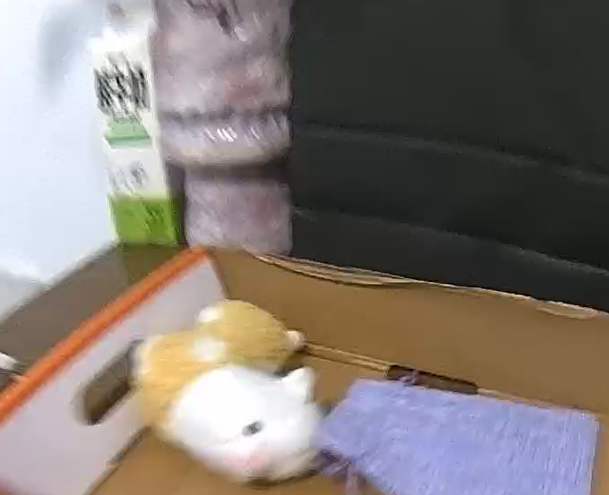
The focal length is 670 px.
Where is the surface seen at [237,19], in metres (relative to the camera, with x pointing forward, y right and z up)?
(0.479, -0.056, 0.171)

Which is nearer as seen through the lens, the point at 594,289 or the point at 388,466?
the point at 388,466

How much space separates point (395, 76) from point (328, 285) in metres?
0.145

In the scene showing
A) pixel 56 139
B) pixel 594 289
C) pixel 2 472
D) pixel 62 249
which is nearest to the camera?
pixel 2 472

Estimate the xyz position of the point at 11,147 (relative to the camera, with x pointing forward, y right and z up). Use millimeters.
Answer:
(892, -426, 159)

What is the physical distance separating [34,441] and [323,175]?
0.274 m

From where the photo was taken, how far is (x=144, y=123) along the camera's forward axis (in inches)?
23.25

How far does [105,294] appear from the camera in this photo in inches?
22.08

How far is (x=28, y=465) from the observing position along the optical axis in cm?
30.8

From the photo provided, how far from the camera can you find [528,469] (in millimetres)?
311

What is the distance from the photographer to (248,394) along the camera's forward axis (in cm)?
32.8

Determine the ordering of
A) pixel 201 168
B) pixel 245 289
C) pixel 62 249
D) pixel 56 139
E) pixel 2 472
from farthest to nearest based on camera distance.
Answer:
pixel 62 249
pixel 56 139
pixel 201 168
pixel 245 289
pixel 2 472

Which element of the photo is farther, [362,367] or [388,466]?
[362,367]

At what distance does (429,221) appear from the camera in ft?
1.491

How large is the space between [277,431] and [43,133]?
675mm

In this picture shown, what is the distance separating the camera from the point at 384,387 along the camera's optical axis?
377 millimetres

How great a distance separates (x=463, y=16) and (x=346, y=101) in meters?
0.104

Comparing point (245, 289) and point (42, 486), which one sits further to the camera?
point (245, 289)

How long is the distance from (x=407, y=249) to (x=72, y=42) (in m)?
0.522

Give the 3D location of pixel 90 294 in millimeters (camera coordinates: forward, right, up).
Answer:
(564, -189, -33)

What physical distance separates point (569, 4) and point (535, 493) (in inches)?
10.81

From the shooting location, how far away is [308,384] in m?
0.336

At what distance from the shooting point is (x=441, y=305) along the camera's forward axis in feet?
1.228
